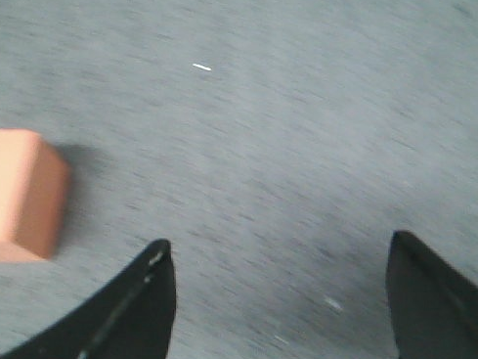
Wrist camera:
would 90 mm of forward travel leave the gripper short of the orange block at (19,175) yep
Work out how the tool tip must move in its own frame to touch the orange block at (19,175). left 14.1 cm, down 3.6 cm and forward 13.3 cm
